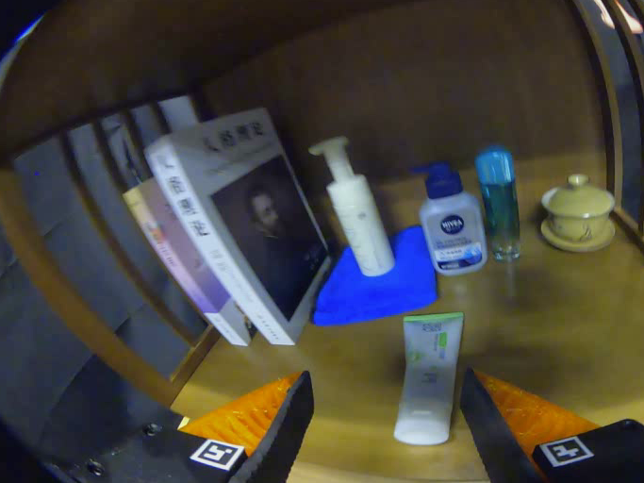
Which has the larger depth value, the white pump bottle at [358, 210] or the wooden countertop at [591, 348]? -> white pump bottle
